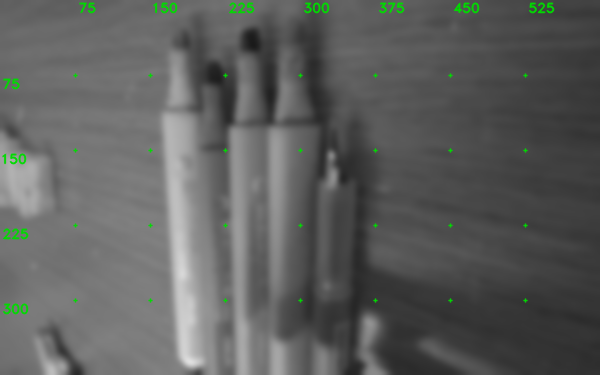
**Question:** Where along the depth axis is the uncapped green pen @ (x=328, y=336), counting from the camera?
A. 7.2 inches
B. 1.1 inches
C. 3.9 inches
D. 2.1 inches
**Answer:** C

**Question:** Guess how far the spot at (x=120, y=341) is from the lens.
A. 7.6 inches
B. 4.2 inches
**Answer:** A

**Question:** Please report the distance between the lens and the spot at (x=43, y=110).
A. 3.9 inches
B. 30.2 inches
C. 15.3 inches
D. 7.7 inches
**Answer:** D

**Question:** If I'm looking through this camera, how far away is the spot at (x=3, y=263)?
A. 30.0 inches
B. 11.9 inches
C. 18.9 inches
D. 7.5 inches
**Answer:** B

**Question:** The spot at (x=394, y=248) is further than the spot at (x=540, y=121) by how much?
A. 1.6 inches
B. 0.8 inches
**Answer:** B

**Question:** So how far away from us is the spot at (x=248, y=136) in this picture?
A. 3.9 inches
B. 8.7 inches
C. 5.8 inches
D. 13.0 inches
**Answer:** A

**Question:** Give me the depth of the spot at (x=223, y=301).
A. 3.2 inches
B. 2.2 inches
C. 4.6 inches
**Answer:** C

